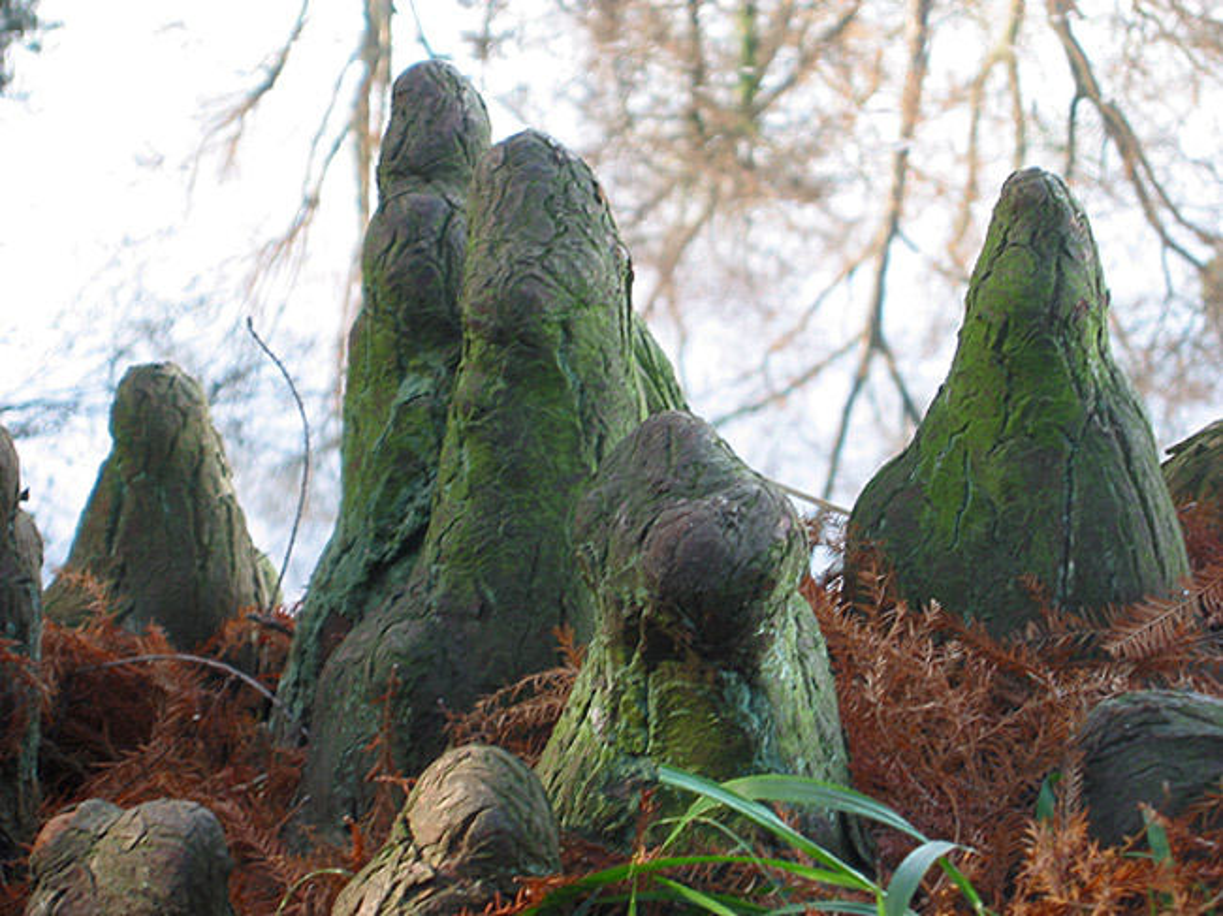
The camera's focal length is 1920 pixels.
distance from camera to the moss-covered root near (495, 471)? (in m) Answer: About 1.142 metres.
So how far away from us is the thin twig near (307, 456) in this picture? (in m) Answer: About 1.556 metres.
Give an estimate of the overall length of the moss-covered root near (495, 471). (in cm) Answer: About 41.3 centimetres.
